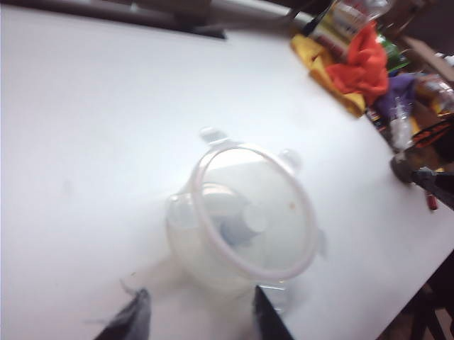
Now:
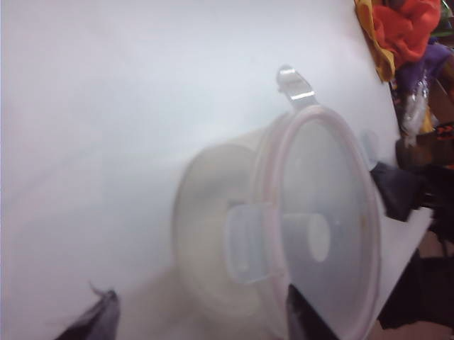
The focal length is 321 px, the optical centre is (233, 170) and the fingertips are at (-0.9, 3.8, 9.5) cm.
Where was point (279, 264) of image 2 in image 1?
[203, 219]
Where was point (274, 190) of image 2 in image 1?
[196, 187]
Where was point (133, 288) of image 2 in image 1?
[142, 270]
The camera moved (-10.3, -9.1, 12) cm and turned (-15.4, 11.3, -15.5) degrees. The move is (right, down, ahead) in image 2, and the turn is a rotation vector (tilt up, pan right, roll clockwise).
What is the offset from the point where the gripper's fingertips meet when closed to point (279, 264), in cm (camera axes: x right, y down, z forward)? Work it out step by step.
Same point in image 1: (203, 219)
Lens distortion: small
Corrected for the turn = (203, 219) rotated by (15.4, -11.3, 15.5) degrees = (137, 114)
Disparity in y = 114 - 264 = -150 px
Pixels from centre = 114 - 170 = -56 px
Depth = (focal length * move down - pixels from centre * move ahead) / disparity = (321 * (-9.1) - (-56) * 12) / (-150) = (-2921.1 - (-672)) / (-150) = -2249.1 / (-150) = 15.0 cm
Right of the camera = (x - centre x) * depth / focal length = (279 - 233) * 15.0 / 321 = 2.1 cm
Down from the camera = (y - centre y) * depth / focal length = (264 - 170) * 15.0 / 321 = 4.4 cm
Offset = (right, down, depth) - fingertips = (2.1, 4.4, 15.0) - (-0.9, 3.8, 9.5) = (3.0, 0.6, 5.5) cm
Is that point where the fingertips would close? no
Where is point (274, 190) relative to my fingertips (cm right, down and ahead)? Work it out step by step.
Same point in image 1: (196, 187)
Lens distortion: small
Corrected for the turn = (196, 187) rotated by (15.4, -11.3, 15.5) degrees = (137, 79)
Disparity in x = 137 - 274 = -137 px
Pixels from centre = 137 - 233 = -96 px
Depth = (focal length * move right - pixels from centre * move ahead) / disparity = (321 * (-10.3) - (-96) * 12) / (-137) = (-3306.3 - (-1152)) / (-137) = -2154.3 / (-137) = 15.7 cm
Right of the camera = (x - centre x) * depth / focal length = (274 - 233) * 15.7 / 321 = 2.0 cm
Down from the camera = (y - centre y) * depth / focal length = (190 - 170) * 15.7 / 321 = 1.0 cm
Offset = (right, down, depth) - fingertips = (2.0, 1.0, 15.7) - (-0.9, 3.8, 9.5) = (2.9, -2.8, 6.2) cm
Is that point where the fingertips would close? no
